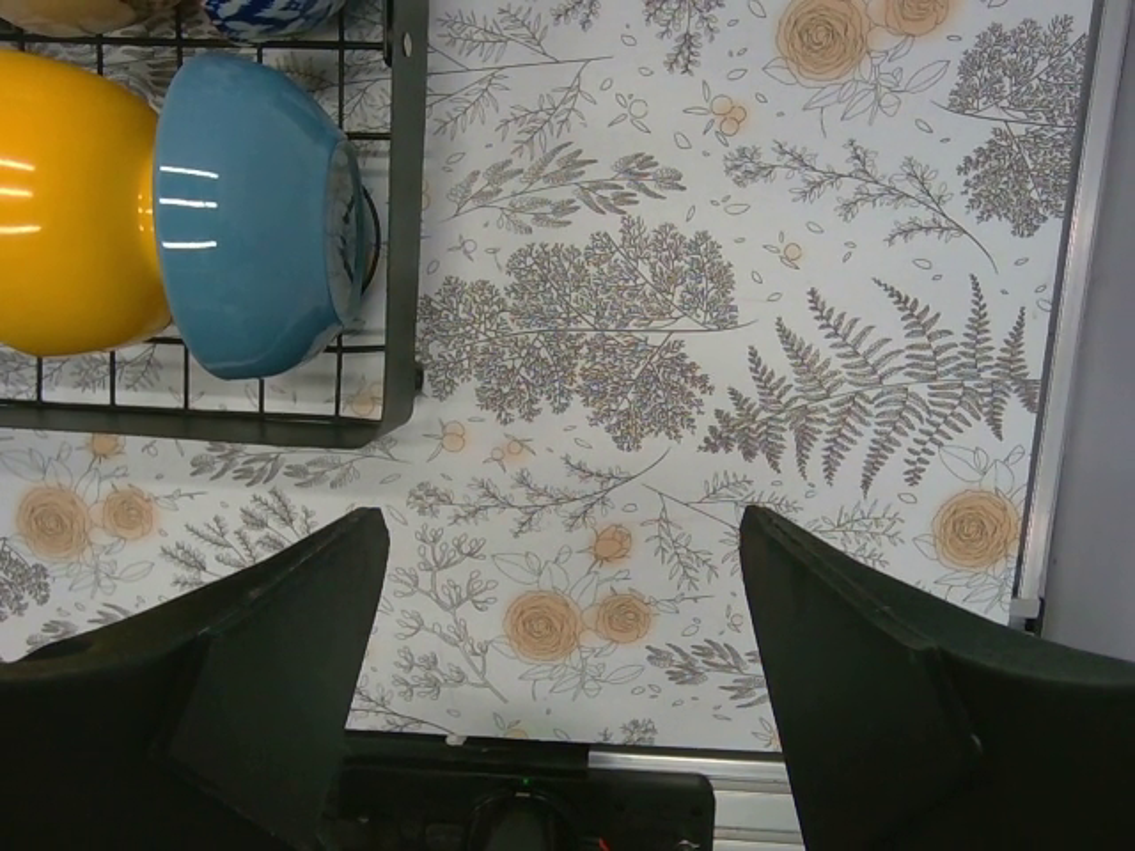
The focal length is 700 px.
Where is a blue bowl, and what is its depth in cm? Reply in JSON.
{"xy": [258, 187], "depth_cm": 21.9}
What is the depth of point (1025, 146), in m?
0.303
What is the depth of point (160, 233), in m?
0.209
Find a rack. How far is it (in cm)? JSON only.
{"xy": [96, 399], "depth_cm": 34.6}
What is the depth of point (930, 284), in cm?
31.5
